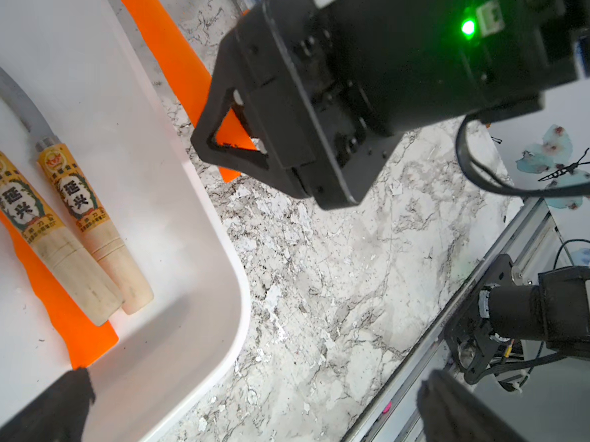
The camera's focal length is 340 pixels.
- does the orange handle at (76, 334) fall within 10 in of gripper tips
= yep
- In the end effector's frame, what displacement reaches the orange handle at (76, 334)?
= left 4.5 in, then down 3.7 in, then forward 3.9 in
